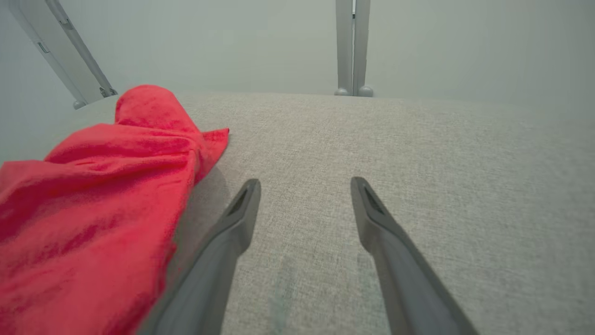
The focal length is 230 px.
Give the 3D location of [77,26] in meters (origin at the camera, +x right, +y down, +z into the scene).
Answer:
(-0.792, -0.509, 0.782)

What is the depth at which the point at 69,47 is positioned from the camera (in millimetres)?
836

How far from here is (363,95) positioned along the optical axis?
0.624m

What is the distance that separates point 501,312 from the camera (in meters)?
0.111

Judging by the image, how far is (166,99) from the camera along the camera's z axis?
202 mm

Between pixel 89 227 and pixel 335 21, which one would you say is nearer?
pixel 89 227

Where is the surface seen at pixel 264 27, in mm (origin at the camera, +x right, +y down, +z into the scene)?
(-83, -363, 589)

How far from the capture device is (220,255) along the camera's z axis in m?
0.071

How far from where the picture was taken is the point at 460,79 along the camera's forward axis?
20.58 inches

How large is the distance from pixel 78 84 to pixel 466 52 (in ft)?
4.281

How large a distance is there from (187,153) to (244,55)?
58.4cm

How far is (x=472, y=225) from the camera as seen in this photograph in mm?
146

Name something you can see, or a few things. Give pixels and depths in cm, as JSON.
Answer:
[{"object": "garment", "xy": [93, 210], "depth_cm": 13.8}]

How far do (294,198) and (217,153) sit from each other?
10.4 centimetres

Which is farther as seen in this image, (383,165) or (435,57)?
(435,57)

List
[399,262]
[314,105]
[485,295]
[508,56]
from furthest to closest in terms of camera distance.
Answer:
[508,56]
[314,105]
[485,295]
[399,262]

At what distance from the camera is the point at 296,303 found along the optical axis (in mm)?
128

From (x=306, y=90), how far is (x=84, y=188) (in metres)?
0.600
